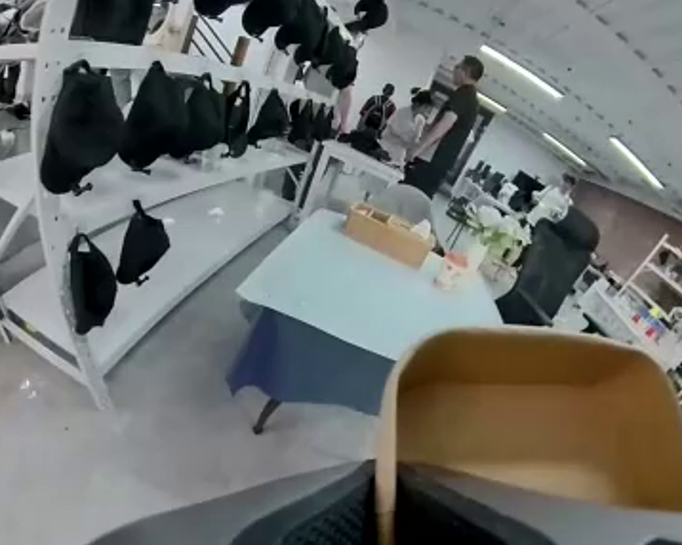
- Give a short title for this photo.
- A tilted view of a busy workshop
- How far from the camera would you say the surface at [435, 397] is?
- Roughly 14.0 centimetres.
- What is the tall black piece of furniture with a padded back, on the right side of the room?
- An office chair
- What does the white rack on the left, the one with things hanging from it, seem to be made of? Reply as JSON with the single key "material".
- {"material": "metal"}
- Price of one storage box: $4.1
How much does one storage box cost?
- $4.1
